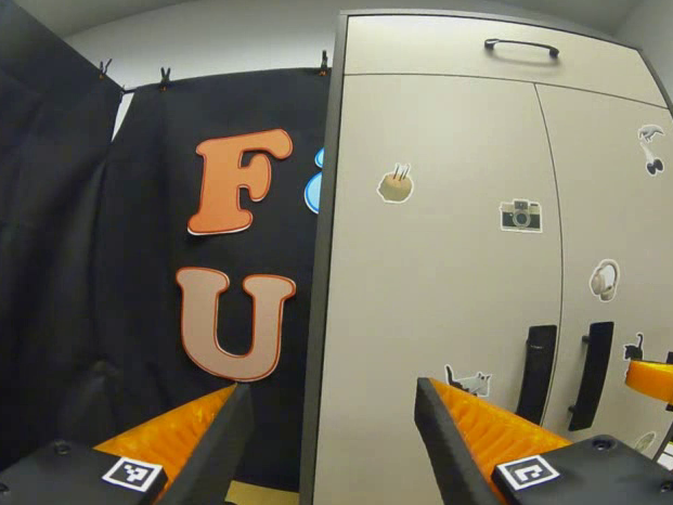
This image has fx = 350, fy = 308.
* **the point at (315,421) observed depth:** 0.347m
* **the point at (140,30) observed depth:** 1.570m
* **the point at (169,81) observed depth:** 0.988m
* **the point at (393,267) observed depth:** 0.362m
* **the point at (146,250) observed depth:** 0.856m
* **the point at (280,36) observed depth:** 1.455m
